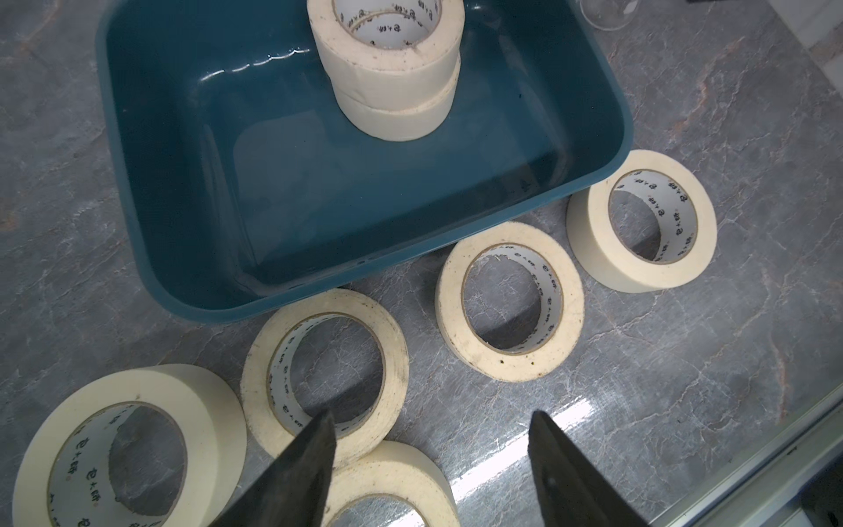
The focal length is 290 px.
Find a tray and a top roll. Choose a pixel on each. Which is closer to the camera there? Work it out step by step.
Tray: pixel (273, 203), depth ≈ 25.5 cm
Top roll: pixel (390, 79), depth ≈ 21.1 cm
Comparison: 21.1 < 25.5
Answer: top roll
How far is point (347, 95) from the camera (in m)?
0.24
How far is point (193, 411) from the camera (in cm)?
19.0
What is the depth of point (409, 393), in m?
0.24
